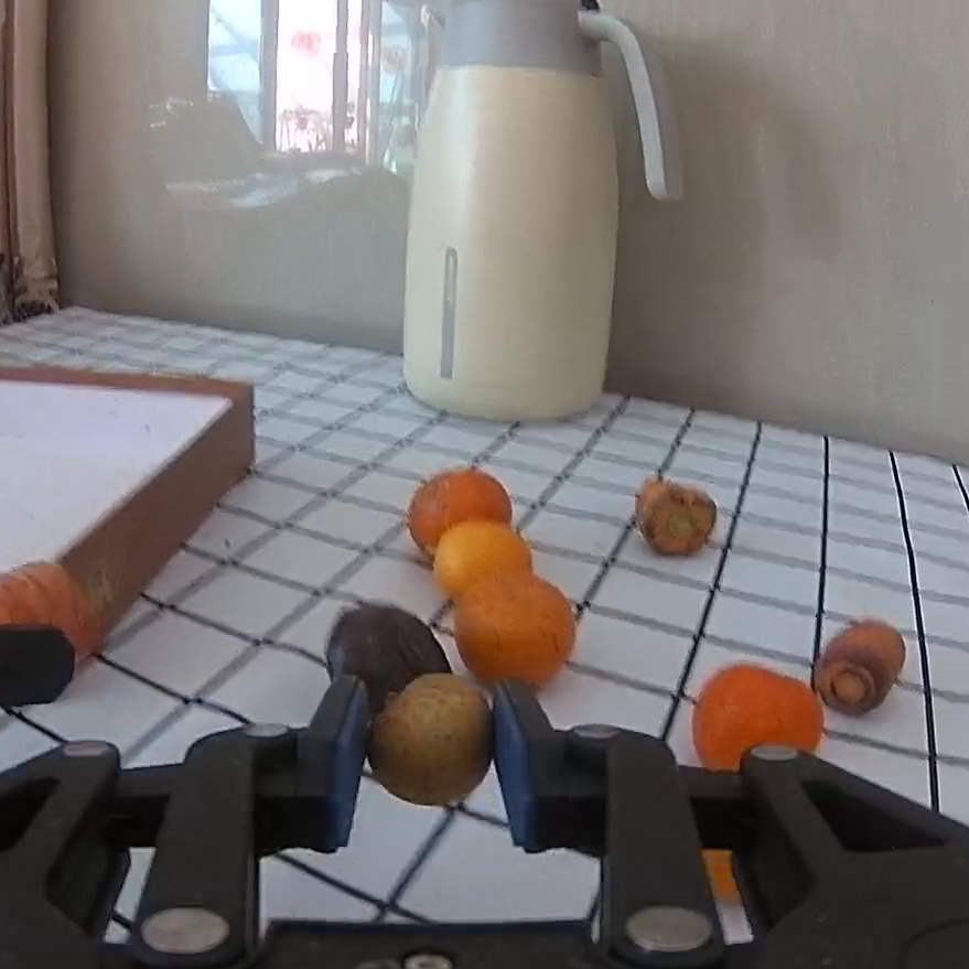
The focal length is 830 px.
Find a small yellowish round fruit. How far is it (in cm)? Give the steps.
Location: (477, 551)
Edge pixels: (433, 570), (523, 538)
Span in the image = sqrt((523 - 433)**2 + (570 - 538)**2) = 96 px
Actual span ~ 3.5 cm
Depth = focal length * actual span / span in the image = 830 * 3.5 / 96 = 30.3 cm
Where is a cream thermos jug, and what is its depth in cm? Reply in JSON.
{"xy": [514, 173], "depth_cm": 44.2}
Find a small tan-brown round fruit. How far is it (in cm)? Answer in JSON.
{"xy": [434, 730], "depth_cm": 12.5}
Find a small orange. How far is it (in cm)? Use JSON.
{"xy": [746, 706], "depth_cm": 21.7}
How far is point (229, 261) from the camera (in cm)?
71.6
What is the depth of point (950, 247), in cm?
45.2
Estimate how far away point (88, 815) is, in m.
0.076
